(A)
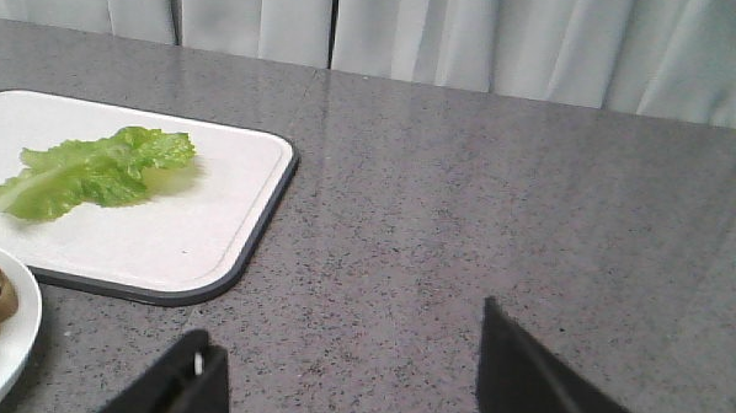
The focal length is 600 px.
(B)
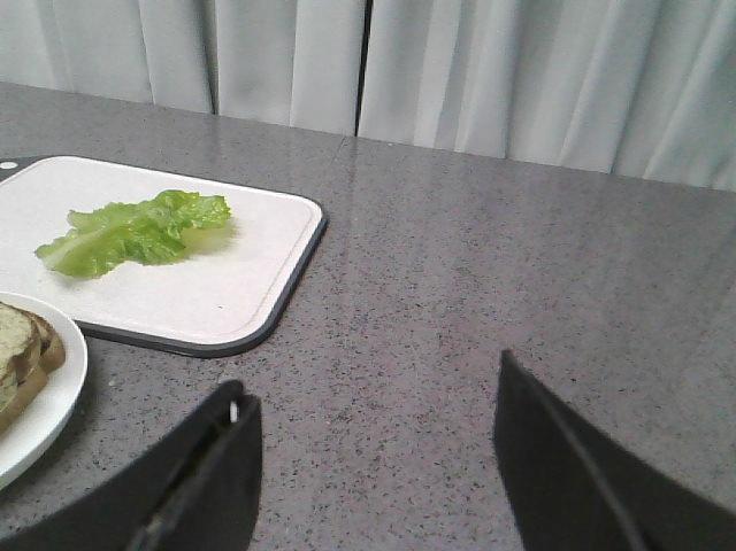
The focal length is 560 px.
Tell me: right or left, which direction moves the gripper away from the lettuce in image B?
right
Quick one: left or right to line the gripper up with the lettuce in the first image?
left
